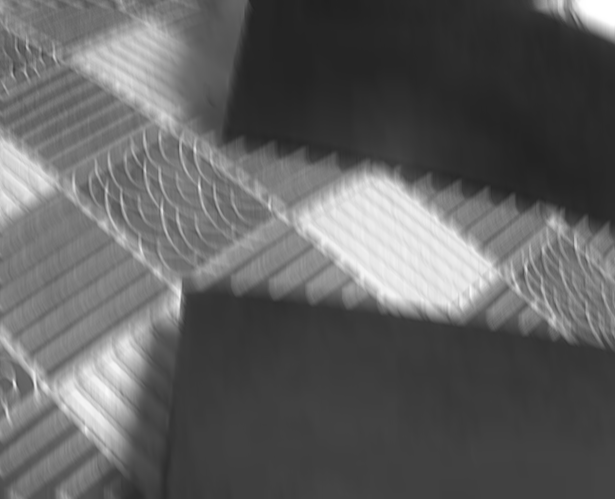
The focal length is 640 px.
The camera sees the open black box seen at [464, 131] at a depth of twenty-nine centimetres.
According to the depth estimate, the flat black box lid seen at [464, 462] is sixteen centimetres from the camera.
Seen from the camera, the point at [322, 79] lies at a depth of twenty-seven centimetres.
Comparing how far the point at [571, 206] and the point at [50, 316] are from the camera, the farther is the point at [571, 206].
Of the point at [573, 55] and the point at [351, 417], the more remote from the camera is the point at [573, 55].
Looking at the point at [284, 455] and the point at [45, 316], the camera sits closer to the point at [284, 455].
